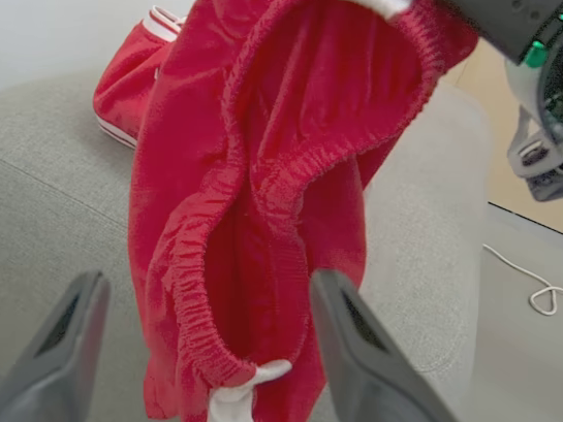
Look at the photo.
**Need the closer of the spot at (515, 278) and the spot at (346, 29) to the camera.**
the spot at (346, 29)

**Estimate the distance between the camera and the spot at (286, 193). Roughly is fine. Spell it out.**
eighteen centimetres

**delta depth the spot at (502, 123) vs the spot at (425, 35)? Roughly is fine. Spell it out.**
one hundred thirty-one centimetres

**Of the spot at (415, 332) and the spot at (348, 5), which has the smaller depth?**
the spot at (348, 5)

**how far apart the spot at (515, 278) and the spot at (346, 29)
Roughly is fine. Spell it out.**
one hundred twenty-three centimetres

